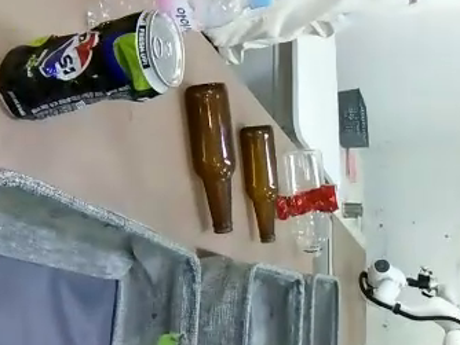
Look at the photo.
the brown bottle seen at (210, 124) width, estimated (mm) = 52
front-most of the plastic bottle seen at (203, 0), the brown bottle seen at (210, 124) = plastic bottle
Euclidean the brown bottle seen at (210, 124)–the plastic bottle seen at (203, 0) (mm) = 219
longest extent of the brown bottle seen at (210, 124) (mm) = 191
